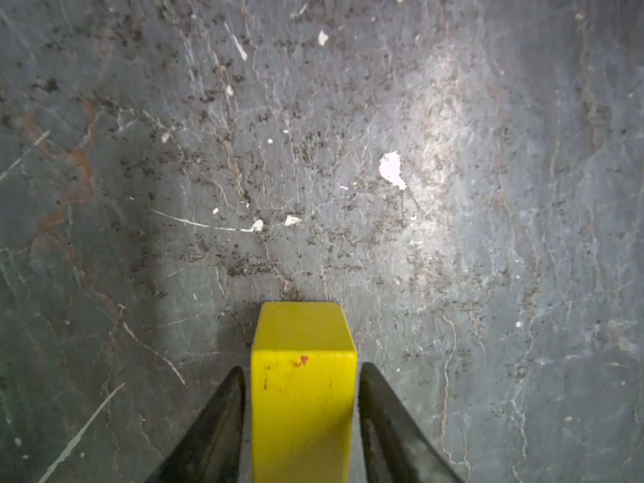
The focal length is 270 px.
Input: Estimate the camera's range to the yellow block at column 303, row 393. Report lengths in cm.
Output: About 7.5 centimetres.
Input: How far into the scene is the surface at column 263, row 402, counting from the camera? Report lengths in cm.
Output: About 7.4 centimetres.
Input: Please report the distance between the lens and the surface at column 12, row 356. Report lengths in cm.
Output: About 9.4 centimetres.
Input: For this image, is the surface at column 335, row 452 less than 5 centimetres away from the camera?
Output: Nope.
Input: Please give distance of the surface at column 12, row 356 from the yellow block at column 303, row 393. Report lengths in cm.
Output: About 11.2 centimetres.
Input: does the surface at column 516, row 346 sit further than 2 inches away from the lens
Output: Yep.
